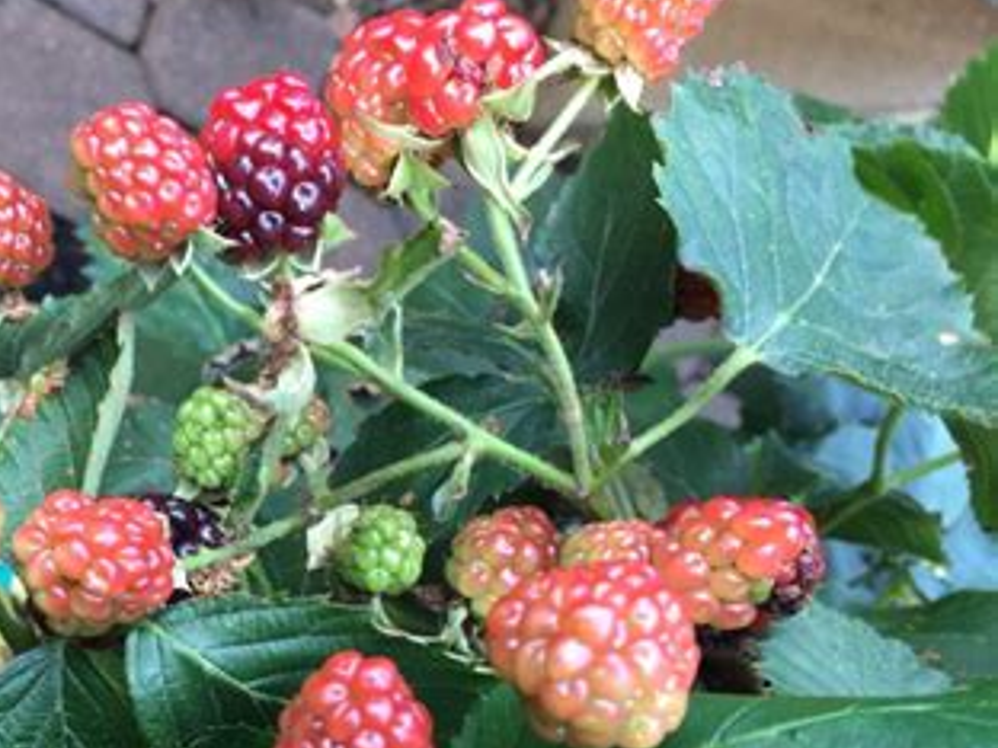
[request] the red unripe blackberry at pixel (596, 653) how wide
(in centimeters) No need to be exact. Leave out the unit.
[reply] 2
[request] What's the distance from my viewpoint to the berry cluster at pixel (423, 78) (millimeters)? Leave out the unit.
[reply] 305
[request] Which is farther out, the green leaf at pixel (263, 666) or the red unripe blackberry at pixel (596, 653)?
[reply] green leaf
